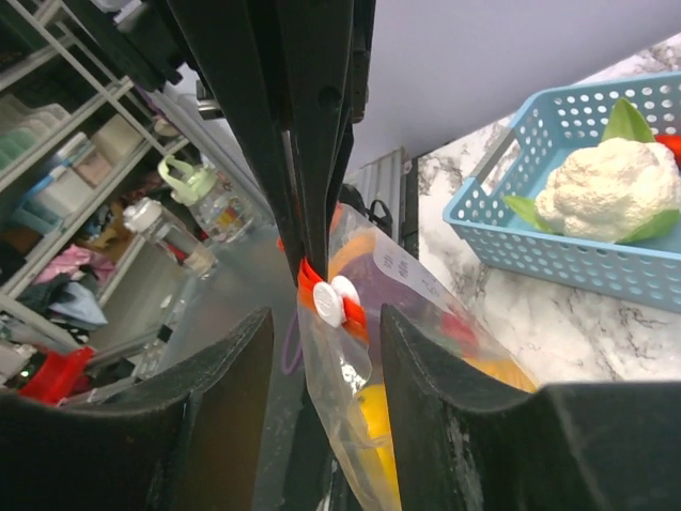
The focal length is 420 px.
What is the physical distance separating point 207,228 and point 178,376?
0.850m

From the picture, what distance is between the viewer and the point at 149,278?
2399 millimetres

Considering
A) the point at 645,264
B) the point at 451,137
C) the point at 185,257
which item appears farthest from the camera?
the point at 185,257

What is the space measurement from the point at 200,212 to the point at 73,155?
1684 millimetres

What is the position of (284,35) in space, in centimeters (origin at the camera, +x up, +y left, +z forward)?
(6.5, 1.6, 12.4)

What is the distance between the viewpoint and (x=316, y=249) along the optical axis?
16.9 centimetres

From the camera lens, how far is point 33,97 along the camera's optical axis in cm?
214.3

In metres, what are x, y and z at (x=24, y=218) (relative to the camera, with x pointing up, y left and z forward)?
(0.170, 1.465, 1.927)

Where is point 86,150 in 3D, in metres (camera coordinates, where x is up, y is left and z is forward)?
(0.550, 1.331, 2.181)

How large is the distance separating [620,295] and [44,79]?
9.007 ft

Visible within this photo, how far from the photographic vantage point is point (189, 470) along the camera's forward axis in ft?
0.209

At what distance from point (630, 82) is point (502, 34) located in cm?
26.9

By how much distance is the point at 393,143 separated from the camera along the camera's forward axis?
0.770 meters

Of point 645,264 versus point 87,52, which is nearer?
point 645,264

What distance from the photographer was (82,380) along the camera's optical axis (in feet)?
2.983

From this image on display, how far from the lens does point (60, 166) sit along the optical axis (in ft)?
6.701

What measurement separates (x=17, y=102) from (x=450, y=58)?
90.39 inches

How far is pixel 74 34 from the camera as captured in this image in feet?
7.240

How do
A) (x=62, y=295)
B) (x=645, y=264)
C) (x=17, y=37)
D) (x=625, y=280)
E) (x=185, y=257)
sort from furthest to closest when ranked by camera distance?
1. (x=17, y=37)
2. (x=62, y=295)
3. (x=185, y=257)
4. (x=625, y=280)
5. (x=645, y=264)

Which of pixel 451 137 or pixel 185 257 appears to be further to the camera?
pixel 185 257

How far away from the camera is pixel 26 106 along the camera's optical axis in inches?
82.22

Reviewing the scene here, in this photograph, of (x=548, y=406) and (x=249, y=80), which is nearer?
(x=548, y=406)

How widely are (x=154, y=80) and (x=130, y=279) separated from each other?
214.4 centimetres
